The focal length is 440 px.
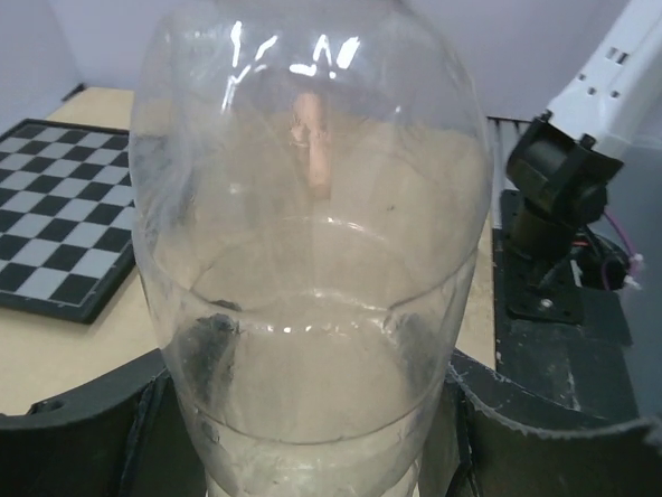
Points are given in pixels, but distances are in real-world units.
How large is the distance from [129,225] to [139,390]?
45.5cm

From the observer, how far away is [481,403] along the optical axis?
0.248 feet

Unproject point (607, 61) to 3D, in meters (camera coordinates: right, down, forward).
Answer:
(0.222, -0.150, 0.342)

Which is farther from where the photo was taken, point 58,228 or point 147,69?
point 147,69

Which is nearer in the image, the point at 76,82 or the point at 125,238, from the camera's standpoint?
the point at 125,238

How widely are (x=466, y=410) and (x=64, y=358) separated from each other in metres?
0.42

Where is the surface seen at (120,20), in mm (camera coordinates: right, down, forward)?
(-347, -374, 720)

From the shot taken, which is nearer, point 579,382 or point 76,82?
point 579,382

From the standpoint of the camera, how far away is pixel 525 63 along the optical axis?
0.62 metres

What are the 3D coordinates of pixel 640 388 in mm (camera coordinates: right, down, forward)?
(265, 120, 362)

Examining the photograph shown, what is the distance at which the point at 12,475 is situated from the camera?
0.05 m

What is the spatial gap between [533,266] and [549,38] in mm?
346

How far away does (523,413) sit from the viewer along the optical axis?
0.07m

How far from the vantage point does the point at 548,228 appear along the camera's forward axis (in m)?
0.42

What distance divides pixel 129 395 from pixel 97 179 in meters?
0.55

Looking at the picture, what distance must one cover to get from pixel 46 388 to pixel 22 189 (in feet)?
0.94

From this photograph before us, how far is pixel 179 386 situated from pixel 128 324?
37.0 cm

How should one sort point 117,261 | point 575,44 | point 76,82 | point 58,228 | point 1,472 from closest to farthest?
1. point 1,472
2. point 117,261
3. point 58,228
4. point 575,44
5. point 76,82

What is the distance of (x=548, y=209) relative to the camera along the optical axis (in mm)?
386

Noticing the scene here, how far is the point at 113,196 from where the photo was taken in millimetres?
529

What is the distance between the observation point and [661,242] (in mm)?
486

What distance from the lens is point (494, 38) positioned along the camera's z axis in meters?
0.60

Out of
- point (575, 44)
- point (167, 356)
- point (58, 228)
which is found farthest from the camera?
point (575, 44)
